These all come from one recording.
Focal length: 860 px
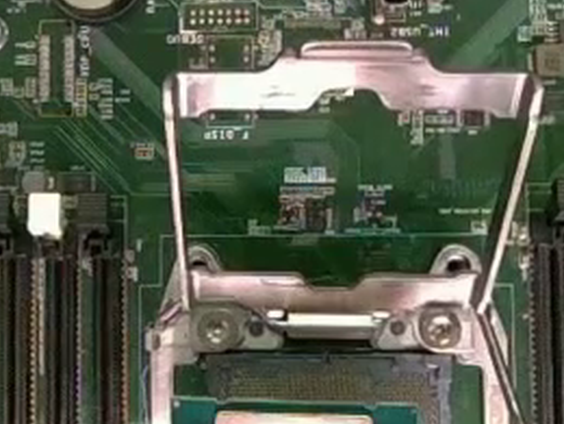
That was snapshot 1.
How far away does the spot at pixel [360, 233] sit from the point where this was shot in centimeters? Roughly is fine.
19 cm

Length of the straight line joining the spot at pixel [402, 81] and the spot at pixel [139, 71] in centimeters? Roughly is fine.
7 cm

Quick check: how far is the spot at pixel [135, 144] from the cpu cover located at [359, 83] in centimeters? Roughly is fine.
7 cm

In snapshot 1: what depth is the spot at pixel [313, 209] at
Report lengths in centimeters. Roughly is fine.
19 cm

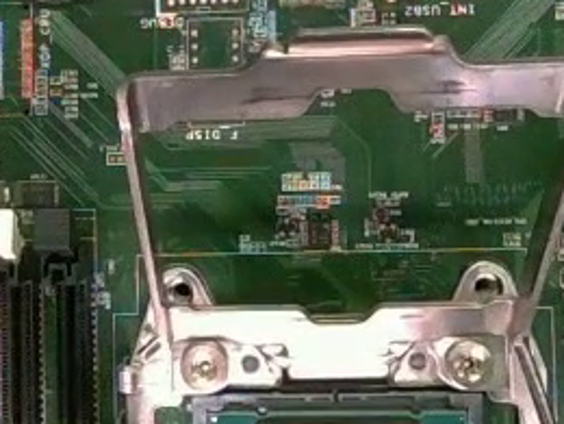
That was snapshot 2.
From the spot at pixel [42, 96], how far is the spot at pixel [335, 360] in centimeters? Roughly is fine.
7 cm

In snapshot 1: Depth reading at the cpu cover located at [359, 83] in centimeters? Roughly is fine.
14 cm

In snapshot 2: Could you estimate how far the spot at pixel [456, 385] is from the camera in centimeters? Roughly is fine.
15 cm

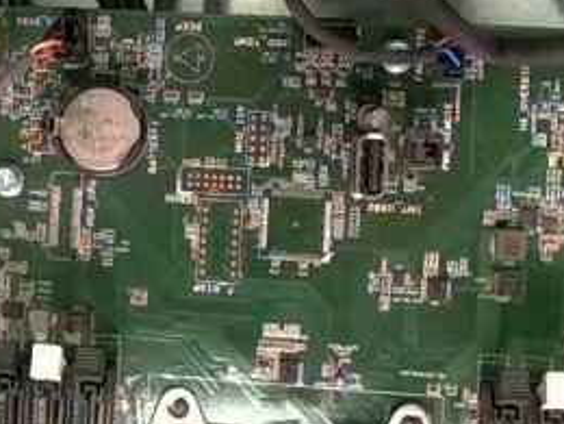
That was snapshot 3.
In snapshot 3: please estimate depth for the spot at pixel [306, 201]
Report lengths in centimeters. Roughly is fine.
21 cm

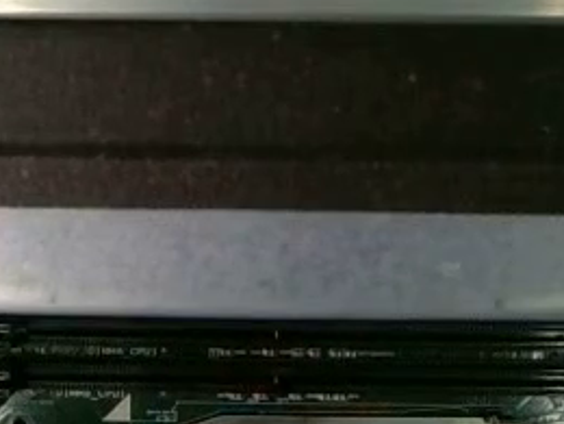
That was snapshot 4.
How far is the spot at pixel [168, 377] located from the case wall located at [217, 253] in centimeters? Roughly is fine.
15 cm

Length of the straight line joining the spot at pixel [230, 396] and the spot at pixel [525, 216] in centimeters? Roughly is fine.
16 cm

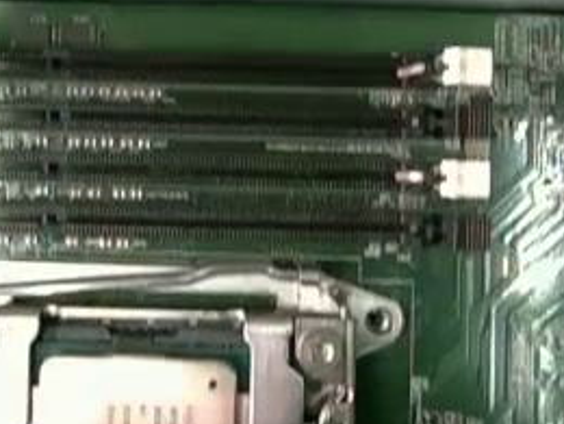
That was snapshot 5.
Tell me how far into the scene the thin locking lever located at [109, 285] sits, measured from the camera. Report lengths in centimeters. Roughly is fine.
17 cm

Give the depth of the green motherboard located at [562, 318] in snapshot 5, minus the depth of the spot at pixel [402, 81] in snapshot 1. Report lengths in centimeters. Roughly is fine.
4 cm

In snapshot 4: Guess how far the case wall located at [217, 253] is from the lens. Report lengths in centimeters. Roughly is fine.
5 cm

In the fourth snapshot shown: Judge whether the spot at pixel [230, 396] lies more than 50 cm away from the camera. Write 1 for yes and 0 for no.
0

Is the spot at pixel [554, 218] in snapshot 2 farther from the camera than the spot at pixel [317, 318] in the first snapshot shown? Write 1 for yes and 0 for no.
0

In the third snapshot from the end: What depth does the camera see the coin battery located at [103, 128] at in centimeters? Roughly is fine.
20 cm

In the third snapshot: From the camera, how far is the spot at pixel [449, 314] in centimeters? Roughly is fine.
21 cm

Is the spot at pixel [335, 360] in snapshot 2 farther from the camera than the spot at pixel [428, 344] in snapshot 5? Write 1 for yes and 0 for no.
0

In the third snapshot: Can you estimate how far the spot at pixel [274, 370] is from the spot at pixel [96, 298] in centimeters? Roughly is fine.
5 cm

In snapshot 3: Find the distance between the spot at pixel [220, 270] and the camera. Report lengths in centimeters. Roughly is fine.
21 cm

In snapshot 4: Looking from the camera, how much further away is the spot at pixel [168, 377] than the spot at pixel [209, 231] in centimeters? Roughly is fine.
15 cm

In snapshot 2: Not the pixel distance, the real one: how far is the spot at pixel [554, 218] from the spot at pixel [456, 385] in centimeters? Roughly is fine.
3 cm

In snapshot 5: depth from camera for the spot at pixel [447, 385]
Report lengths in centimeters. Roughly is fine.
18 cm

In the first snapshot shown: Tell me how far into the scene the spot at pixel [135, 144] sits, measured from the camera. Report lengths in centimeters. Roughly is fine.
19 cm

